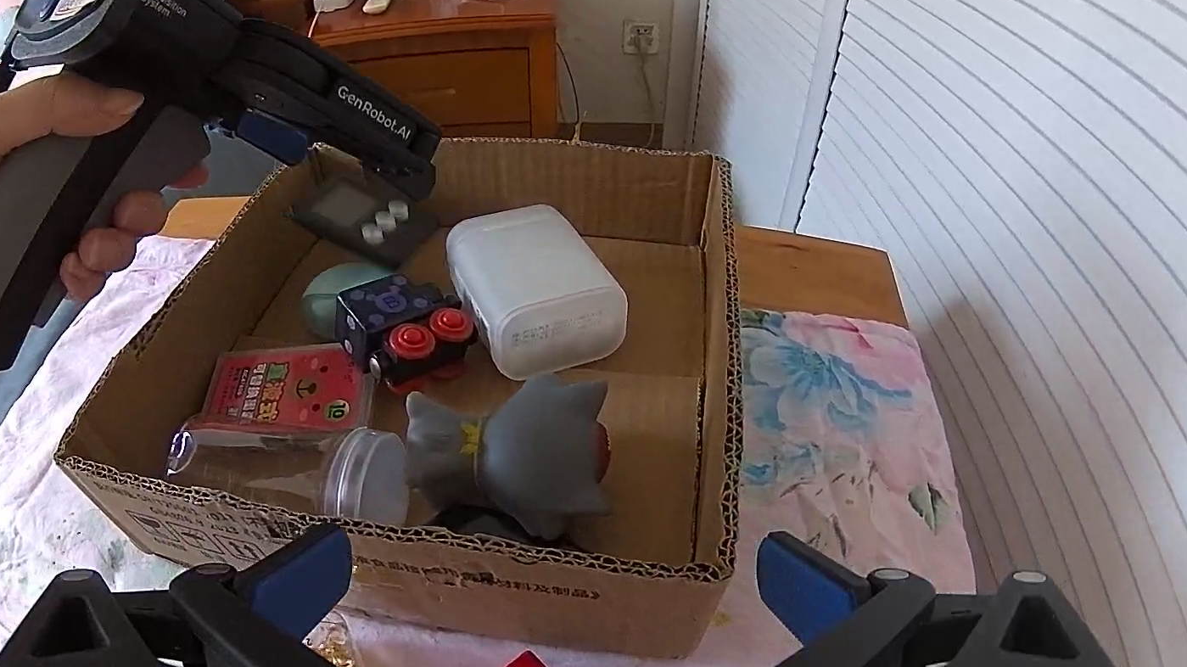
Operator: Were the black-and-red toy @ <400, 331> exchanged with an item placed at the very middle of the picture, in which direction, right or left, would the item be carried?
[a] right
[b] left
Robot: b
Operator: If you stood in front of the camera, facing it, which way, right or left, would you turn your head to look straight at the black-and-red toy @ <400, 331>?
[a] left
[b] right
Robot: b
